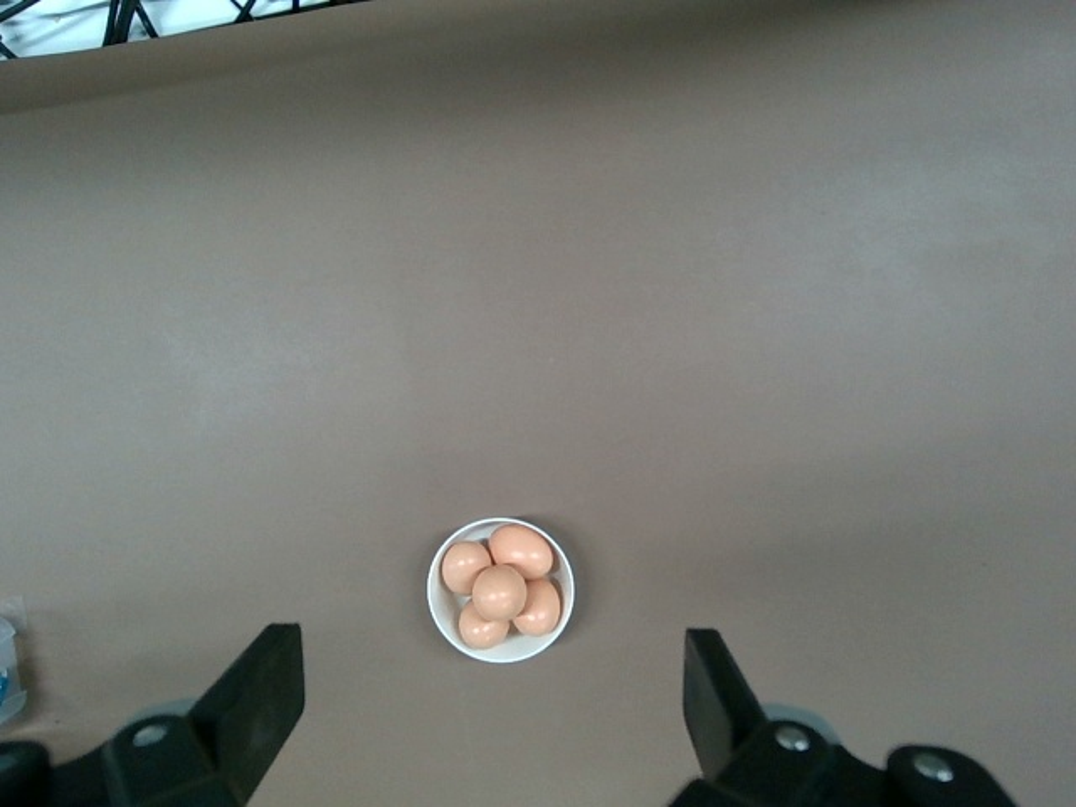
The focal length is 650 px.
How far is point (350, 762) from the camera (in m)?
0.578
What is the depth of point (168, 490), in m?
0.574
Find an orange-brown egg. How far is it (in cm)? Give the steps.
Location: (540, 614)
Edge pixels: (530, 634), (549, 582)
Apparent size = √((549 - 530)² + (634 - 582)²) = 55 px
Real size ≈ 4.3 cm
Depth = focal length · real size / apparent size = 650 · 4.3 / 55 = 50.8 cm
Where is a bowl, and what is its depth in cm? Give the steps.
Location: (446, 604)
Edge pixels: (427, 590), (574, 590)
Apparent size = 574 - 427 = 147 px
Real size ≈ 12.1 cm
Depth = focal length · real size / apparent size = 650 · 12.1 / 147 = 53.5 cm
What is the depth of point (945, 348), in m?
0.562
